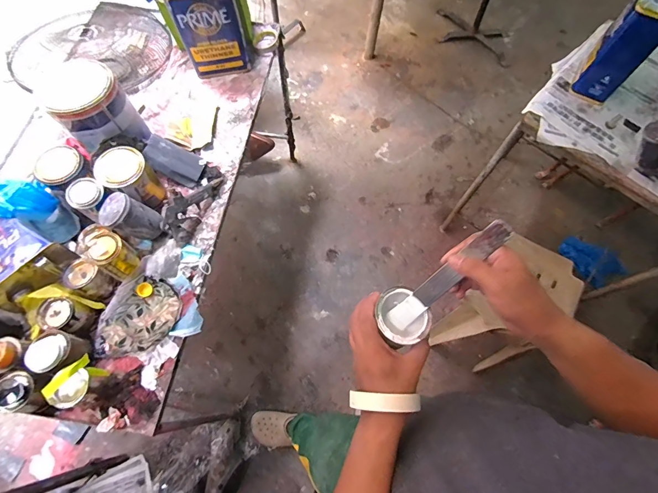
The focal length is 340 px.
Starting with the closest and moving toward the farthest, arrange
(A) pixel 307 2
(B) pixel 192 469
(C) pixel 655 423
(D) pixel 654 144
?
(C) pixel 655 423 → (D) pixel 654 144 → (B) pixel 192 469 → (A) pixel 307 2

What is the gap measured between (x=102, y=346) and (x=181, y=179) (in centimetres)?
43.5

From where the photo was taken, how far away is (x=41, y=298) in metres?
0.716

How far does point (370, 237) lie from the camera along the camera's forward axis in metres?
1.674

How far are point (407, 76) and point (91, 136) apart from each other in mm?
1845

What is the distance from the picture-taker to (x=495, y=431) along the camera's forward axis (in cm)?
35.4

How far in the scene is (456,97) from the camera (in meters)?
2.053

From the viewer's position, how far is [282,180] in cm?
177.1

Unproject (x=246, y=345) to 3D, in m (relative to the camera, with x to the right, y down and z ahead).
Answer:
(-0.344, 0.413, 1.428)

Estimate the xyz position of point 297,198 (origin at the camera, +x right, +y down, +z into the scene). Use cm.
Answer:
(-15.8, -24.2, 173.6)

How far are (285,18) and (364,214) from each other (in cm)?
160.9

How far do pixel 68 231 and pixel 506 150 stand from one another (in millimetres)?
1320

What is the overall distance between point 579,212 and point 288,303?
1.553 meters

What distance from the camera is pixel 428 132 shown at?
190.8 centimetres

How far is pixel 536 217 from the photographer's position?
1.805m

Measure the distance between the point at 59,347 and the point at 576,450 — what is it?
0.837 meters

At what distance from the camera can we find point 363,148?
1881mm

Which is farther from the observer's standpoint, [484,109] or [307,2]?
[307,2]

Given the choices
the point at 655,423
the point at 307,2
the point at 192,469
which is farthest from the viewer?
the point at 307,2

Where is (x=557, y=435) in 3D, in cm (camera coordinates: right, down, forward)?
(21.5, 17.8, 32.3)

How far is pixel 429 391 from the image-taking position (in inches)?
55.70

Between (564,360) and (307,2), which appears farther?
(307,2)

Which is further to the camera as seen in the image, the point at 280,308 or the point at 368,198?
the point at 368,198
